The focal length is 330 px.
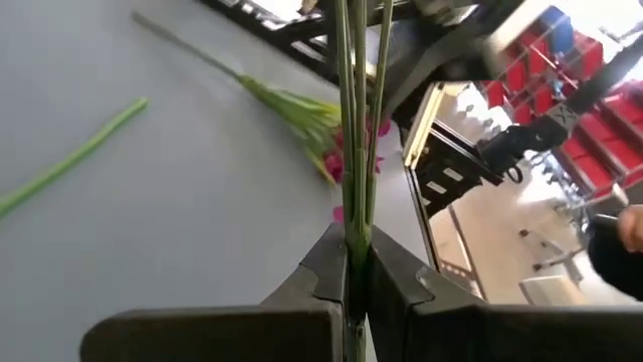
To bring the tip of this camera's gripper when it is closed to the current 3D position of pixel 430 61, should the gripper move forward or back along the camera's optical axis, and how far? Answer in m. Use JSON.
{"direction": "forward", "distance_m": 0.095}

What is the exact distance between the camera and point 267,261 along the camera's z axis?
0.790 feet

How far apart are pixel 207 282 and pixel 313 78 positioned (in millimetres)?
350

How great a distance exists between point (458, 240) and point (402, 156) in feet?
6.182

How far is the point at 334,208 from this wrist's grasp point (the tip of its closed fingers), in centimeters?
21.2

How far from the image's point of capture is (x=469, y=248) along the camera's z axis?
7.146 feet

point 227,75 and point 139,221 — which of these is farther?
point 227,75

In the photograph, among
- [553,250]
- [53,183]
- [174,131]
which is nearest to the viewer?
[53,183]

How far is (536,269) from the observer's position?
2.572 m

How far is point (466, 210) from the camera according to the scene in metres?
2.524

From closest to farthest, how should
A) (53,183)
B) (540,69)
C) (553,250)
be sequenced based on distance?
(53,183) < (553,250) < (540,69)

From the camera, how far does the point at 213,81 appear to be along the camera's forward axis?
1.093 feet

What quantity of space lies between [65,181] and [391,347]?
21.2cm

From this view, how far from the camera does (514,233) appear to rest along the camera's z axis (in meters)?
2.792

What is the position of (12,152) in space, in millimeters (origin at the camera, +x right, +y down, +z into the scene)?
(-179, -18, 185)

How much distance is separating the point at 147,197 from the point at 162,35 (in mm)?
204

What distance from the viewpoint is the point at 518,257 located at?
2.537 meters

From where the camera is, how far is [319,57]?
474 mm

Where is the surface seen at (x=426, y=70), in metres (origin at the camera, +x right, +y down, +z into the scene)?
(0.064, -0.072, 0.206)

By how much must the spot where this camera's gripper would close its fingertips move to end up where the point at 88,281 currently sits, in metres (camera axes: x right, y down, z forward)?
(-0.134, 0.032, 0.059)

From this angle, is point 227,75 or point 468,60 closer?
point 468,60

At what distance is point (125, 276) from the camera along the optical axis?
0.180 metres

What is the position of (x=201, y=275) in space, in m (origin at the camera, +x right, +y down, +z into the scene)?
(-0.078, 0.057, 0.205)

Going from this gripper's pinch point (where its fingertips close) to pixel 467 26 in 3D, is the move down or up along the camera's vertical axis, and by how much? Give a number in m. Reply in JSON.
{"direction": "up", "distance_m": 0.120}

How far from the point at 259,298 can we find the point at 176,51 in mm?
261

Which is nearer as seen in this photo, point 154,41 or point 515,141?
point 154,41

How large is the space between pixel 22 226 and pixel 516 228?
3326 millimetres
